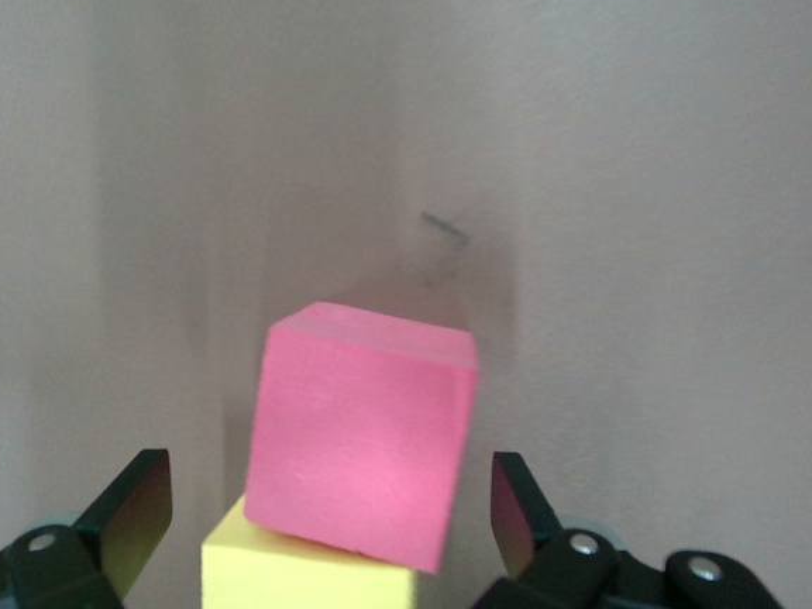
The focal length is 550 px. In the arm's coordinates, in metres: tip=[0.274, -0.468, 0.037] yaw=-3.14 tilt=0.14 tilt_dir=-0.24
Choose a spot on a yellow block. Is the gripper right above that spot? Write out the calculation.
Yellow block: pixel (258, 567)
Where the gripper would land: (331, 483)
Offset right in the picture: about -0.019 m
Offset up in the picture: about -0.019 m
Picture right, in the arm's axes = (cos(yaw), sin(yaw)) = (cos(-3.14), sin(-3.14)) = (-1.000, -0.002)
Picture up, in the arm's axes = (-sin(yaw), cos(yaw)) = (0.002, -1.000)
Move = offset right * picture right + offset up * picture up = -0.019 * (-1.000, -0.002) + (-0.019) * (0.002, -1.000) = (0.019, 0.019) m
New position = tip + move = (0.274, -0.468) + (0.019, 0.019) = (0.293, -0.449) m
Distance to move = sqrt(0.019^2 + 0.019^2) = 0.027 m
Lined up (within 0.02 m)? 0.027 >= 0.02, so no
